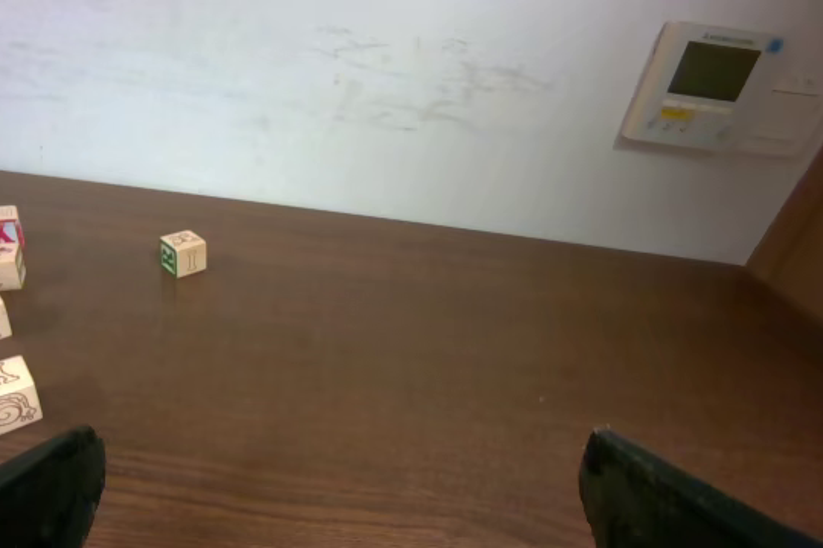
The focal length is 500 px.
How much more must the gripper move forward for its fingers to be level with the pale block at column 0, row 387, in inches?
5.9 in.
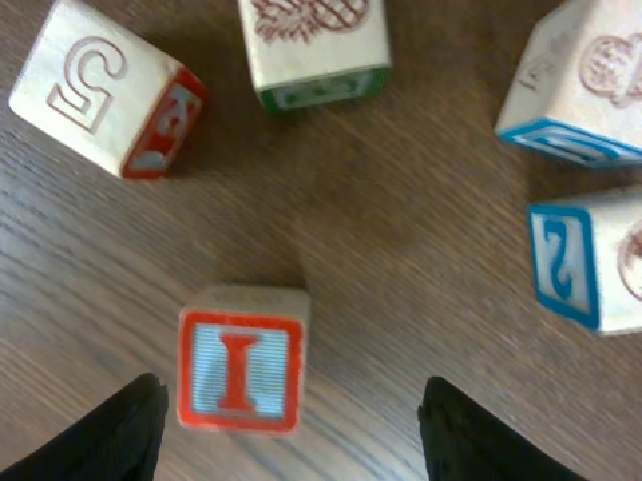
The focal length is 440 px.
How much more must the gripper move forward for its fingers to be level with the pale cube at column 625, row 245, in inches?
0.6 in.
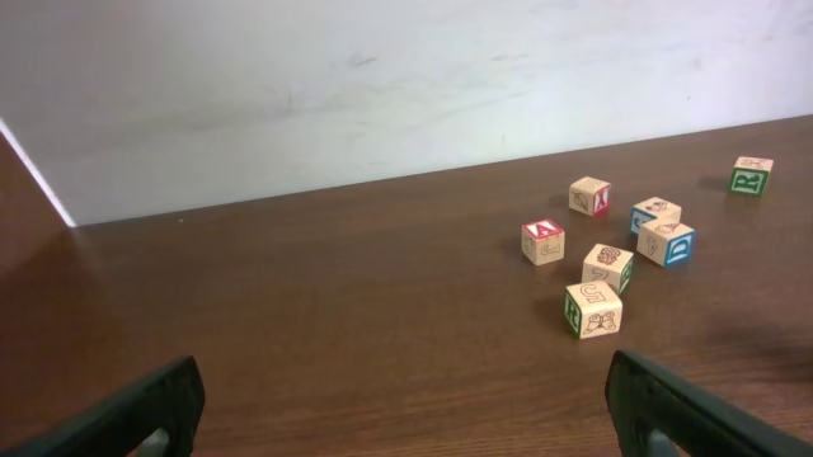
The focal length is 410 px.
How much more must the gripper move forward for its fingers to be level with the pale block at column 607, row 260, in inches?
8.8 in.
